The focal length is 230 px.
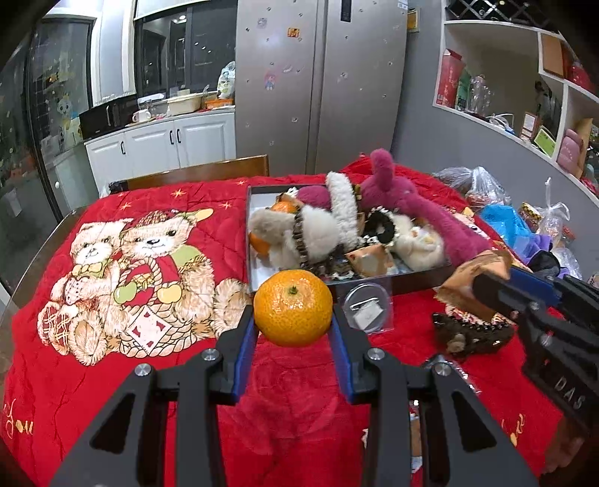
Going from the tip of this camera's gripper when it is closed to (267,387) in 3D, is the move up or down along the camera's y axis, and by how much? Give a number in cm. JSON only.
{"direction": "down", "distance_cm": 8.3}

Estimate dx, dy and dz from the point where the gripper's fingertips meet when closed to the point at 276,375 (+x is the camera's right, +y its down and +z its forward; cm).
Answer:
(-1.5, 7.5, 5.3)

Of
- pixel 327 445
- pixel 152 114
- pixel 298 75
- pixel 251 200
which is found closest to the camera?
pixel 327 445

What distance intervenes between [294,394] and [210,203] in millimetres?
341

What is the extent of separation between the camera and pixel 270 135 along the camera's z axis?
111.3 cm

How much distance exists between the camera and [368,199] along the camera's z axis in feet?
0.97

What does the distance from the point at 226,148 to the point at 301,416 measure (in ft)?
5.48

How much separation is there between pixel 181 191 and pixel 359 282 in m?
0.39

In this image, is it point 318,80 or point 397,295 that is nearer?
point 397,295

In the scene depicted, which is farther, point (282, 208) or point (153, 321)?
point (282, 208)

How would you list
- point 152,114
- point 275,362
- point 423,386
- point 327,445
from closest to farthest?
1. point 423,386
2. point 327,445
3. point 275,362
4. point 152,114

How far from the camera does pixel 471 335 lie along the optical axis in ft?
0.59

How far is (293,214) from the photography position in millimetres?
244

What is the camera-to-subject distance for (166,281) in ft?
0.83

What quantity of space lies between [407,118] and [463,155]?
48.2 centimetres

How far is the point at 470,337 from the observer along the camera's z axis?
17.8cm

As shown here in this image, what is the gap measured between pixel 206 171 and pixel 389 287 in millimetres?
517

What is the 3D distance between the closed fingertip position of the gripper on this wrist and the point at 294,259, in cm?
12.1

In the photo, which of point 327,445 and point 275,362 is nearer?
point 327,445

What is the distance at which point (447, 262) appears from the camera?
0.24 m

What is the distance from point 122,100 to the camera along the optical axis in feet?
3.62

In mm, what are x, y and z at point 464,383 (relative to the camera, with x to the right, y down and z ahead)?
(60, 46, 54)

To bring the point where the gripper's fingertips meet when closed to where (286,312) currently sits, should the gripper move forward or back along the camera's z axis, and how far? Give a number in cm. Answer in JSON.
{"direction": "back", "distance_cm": 3.2}

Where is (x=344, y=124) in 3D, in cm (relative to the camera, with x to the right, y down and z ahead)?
(27.6, -69.1, 110.1)

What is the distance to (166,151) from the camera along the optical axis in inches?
55.11

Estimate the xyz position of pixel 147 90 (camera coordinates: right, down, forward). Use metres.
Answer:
(-1.328, -1.460, 1.385)

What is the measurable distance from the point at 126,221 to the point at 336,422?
1.440 feet
